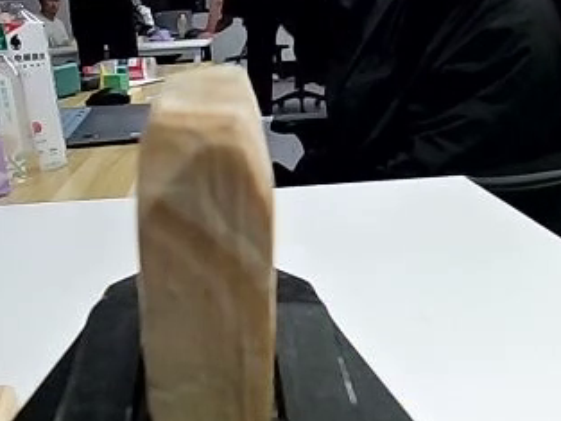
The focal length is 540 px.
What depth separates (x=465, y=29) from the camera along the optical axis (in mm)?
805

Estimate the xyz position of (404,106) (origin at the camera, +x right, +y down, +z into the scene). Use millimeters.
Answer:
(172, -145, 830)

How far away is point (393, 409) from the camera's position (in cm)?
6.1

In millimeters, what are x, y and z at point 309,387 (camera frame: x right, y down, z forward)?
(3, 20, 62)

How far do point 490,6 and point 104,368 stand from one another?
841 mm

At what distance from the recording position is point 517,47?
77.8cm

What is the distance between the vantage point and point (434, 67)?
81.2cm

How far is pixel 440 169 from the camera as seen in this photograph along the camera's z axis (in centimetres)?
77.4

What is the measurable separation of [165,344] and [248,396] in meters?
0.011

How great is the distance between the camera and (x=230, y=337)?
0.185ft

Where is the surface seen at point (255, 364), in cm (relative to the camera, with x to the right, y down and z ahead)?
(-0.3, 1.6, 5.7)

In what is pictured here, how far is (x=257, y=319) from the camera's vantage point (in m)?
0.057

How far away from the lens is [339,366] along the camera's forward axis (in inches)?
2.59

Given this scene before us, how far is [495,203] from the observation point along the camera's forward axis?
1.323ft

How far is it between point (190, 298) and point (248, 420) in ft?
0.051
